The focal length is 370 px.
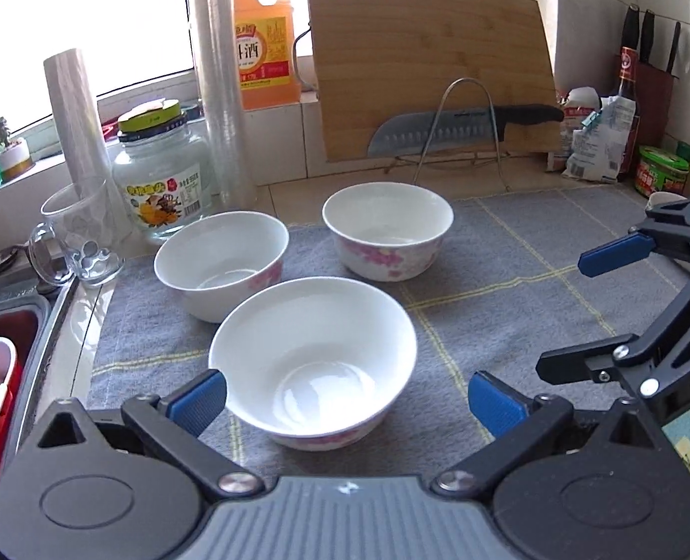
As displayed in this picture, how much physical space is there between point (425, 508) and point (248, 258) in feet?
0.981

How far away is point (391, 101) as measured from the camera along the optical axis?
40.0 cm

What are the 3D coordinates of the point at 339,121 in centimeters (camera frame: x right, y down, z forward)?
(-0.7, -17.9, 39.5)

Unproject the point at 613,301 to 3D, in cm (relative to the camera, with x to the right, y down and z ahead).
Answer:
(25.4, 1.9, 28.5)

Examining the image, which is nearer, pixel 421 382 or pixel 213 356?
pixel 213 356

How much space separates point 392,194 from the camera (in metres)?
0.352

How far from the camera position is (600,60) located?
48.9 cm

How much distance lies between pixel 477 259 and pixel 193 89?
0.481m

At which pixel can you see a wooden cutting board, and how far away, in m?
(432, 64), 0.397 m

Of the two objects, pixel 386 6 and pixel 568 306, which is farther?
pixel 386 6

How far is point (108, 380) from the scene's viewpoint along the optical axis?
236 millimetres

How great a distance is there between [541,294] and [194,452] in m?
0.310

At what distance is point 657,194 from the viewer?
0.376m

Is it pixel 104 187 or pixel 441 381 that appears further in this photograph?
pixel 104 187

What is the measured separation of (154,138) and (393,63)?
0.284 metres

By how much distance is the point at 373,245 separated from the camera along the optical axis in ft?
0.892

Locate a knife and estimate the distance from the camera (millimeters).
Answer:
(462,129), 420 millimeters

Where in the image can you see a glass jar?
[162,184]

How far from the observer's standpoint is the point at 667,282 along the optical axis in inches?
11.85

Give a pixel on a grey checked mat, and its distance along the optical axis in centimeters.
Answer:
(526, 249), 35.5 centimeters

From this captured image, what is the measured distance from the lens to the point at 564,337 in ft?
0.845
